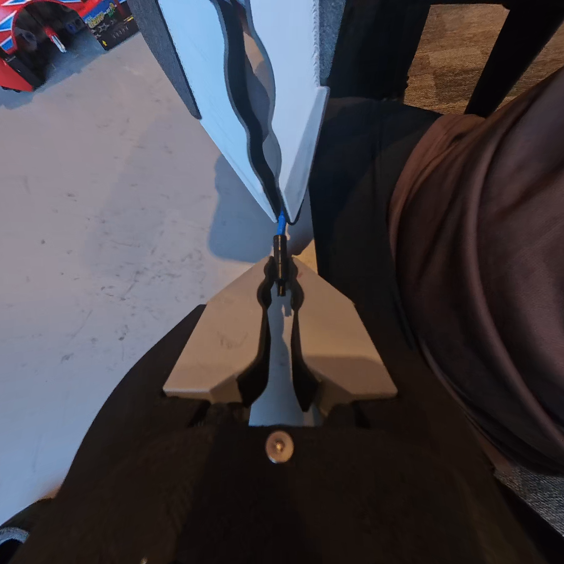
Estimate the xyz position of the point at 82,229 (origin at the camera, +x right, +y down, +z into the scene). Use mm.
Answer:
(-157, -42, 186)

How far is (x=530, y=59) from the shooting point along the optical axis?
0.924 feet

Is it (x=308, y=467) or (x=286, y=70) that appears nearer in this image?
(x=308, y=467)

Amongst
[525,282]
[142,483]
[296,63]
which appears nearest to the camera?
[142,483]

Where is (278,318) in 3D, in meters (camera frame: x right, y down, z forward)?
(-0.002, 0.026, 0.167)

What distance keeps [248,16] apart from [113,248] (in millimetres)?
167

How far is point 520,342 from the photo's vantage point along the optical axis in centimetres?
14.5

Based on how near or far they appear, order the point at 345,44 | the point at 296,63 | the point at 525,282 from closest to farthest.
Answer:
the point at 296,63, the point at 525,282, the point at 345,44

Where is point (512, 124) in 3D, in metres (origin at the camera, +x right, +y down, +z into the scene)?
(0.162, -0.111, 0.167)

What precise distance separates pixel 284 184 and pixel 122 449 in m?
0.116

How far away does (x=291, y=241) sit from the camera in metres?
0.176

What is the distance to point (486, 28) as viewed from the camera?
97.0cm

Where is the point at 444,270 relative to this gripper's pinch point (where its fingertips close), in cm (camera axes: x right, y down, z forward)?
(13.0, 0.6, 3.7)

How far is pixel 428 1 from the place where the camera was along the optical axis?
0.228m

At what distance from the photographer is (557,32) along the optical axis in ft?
3.101

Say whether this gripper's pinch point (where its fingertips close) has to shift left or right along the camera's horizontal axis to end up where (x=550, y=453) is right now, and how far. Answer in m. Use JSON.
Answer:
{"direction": "right", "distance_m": 0.197}

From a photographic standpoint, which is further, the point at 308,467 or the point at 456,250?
the point at 456,250

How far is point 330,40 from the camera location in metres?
0.085

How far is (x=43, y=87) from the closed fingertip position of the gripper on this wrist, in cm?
27.3

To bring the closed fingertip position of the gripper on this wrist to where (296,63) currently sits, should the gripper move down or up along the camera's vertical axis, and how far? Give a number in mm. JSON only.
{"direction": "up", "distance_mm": 69}

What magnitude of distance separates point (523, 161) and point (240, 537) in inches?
8.85

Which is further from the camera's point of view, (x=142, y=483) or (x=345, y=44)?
(x=345, y=44)

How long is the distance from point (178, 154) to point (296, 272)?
0.155 m

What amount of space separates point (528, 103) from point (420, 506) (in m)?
0.250

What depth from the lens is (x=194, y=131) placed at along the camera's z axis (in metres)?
0.196

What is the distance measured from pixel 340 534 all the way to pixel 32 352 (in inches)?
9.15

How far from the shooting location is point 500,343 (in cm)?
15.6
